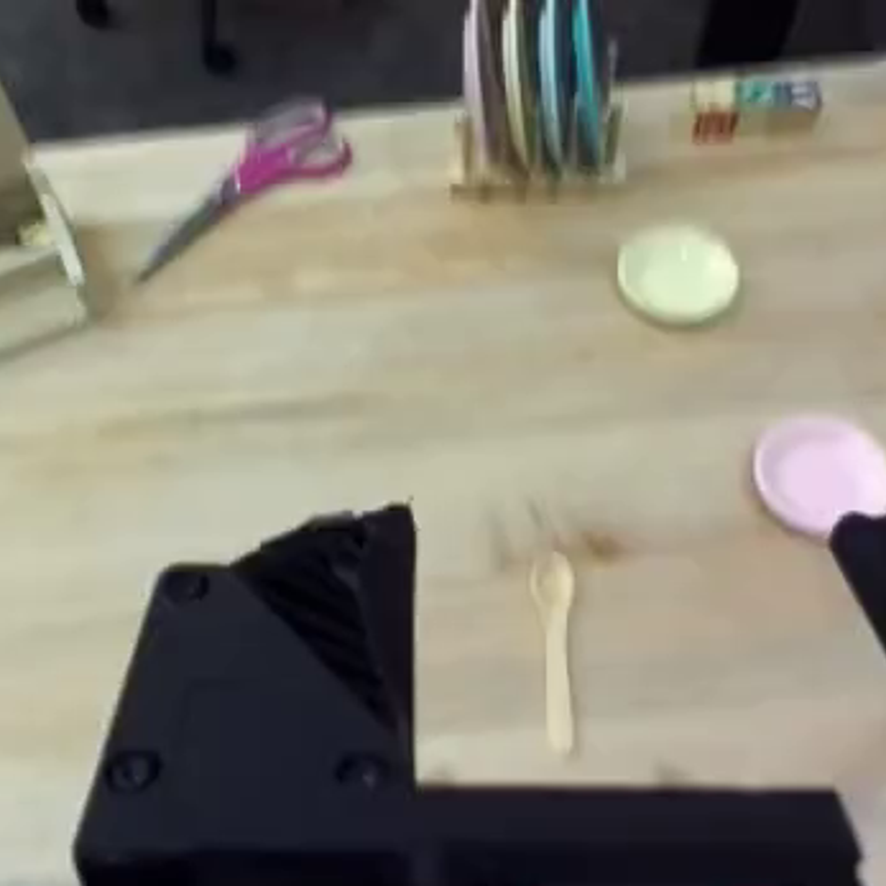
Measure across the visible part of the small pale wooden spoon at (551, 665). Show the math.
True span ≈ 10.9 cm
Edges: (551, 552), (551, 746)
Span in the image = 746 − 552 = 194 px
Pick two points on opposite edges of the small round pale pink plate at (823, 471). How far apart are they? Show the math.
True span ≈ 7.8 cm
Edges: (762, 496), (880, 447)
Span in the image = √((880 − 762)² + (496 − 447)²) = 128 px
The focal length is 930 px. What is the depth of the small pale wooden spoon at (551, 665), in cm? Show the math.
Distance = focal length × true span / span in the image = 930 × 10.9 / 194 = 52.3 cm
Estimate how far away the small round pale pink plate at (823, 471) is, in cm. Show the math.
Distance = focal length × true span / span in the image = 930 × 7.8 / 128 = 56.7 cm
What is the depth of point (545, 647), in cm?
51.1
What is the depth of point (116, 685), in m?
0.51
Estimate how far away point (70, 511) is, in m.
0.57
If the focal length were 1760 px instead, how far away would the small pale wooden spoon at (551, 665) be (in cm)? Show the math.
Distance = focal length × true span / span in the image = 1760 × 10.9 / 194 = 98.9 cm
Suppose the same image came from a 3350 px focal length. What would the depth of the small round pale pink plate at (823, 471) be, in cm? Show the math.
Distance = focal length × true span / span in the image = 3350 × 7.8 / 128 = 204.1 cm
